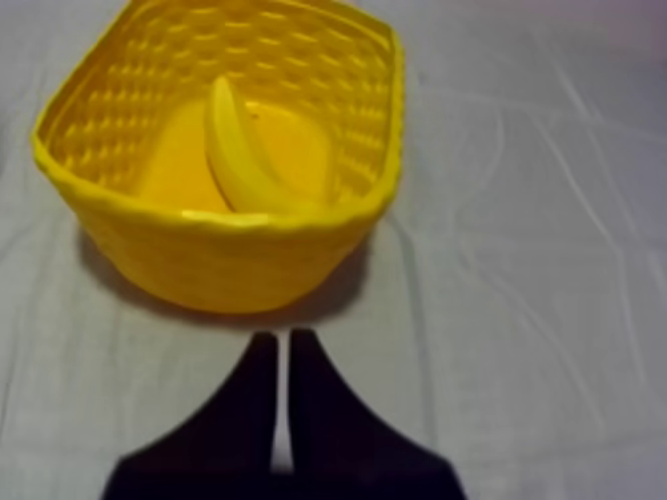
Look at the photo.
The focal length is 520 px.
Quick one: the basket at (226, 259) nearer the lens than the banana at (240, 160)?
Yes
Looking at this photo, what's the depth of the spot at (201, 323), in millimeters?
288 millimeters
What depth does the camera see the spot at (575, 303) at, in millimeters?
345 millimeters
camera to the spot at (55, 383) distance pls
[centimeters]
24.8 centimeters
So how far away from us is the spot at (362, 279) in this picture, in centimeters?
32.5 centimeters
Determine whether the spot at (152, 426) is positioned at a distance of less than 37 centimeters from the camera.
Yes
